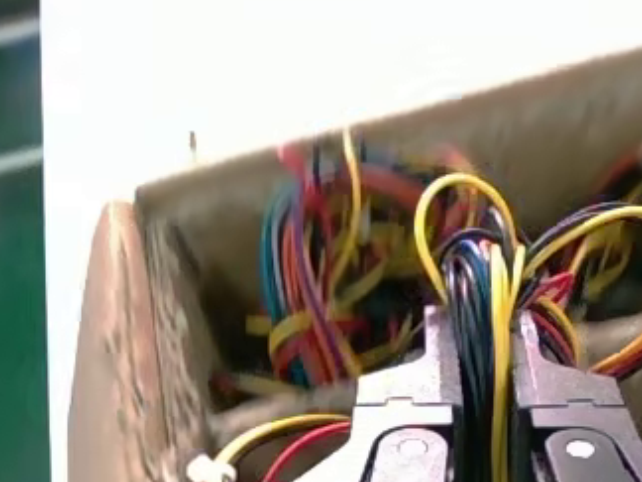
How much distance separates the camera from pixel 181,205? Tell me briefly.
The camera is separated from pixel 181,205 by 10.3 inches.
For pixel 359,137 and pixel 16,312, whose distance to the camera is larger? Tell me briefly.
From the camera's viewpoint, the farther of pixel 359,137 and pixel 16,312 is pixel 16,312.
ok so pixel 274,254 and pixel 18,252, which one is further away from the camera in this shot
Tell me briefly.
Of pixel 274,254 and pixel 18,252, the more remote from the camera is pixel 18,252.
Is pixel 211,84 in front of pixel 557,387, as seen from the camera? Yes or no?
no
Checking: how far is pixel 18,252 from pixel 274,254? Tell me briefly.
In the real scene, pixel 18,252 and pixel 274,254 are separated by 63.7 inches, point to point.
